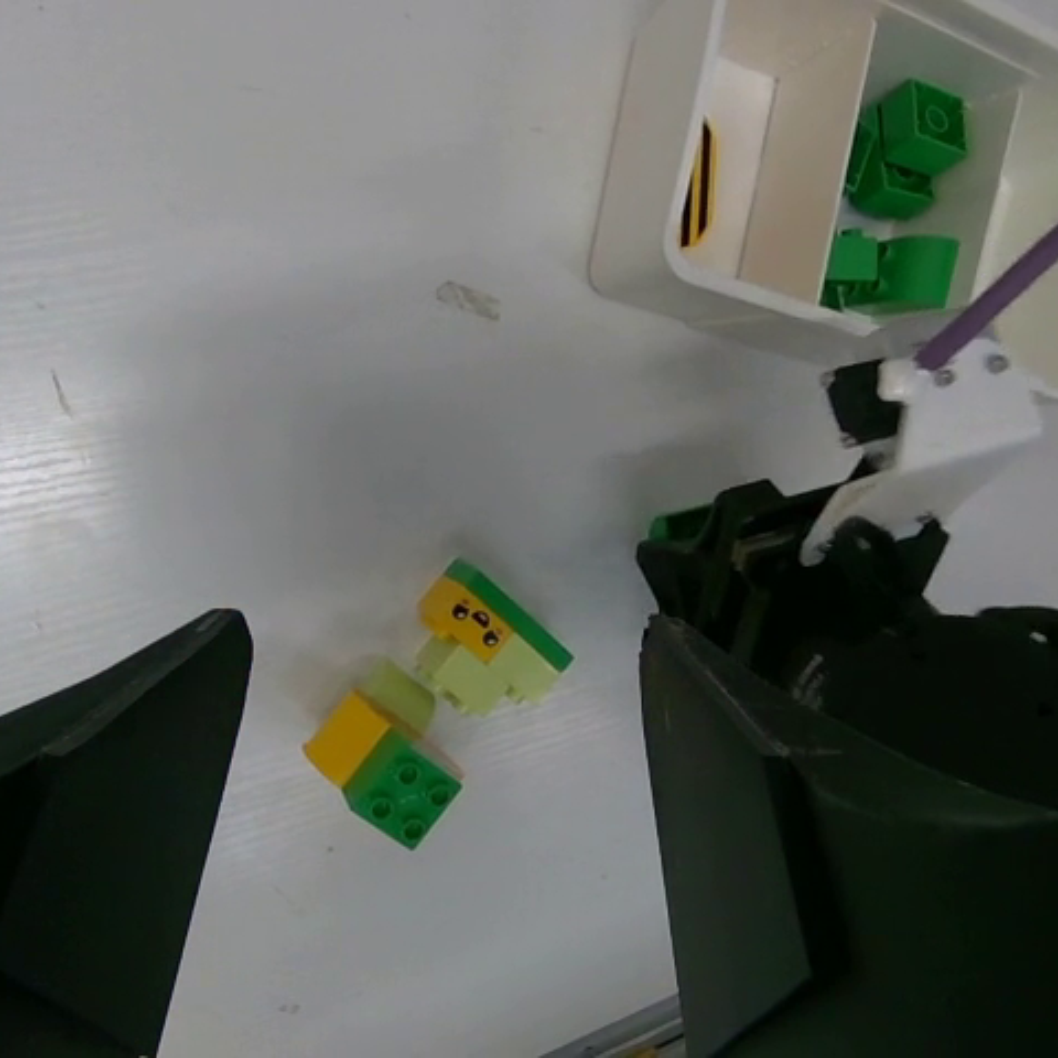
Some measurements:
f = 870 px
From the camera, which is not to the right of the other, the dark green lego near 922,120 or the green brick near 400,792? the green brick
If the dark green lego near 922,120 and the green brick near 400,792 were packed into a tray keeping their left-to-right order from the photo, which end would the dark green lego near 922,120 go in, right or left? right
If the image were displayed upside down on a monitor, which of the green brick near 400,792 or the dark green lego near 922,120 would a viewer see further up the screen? the green brick
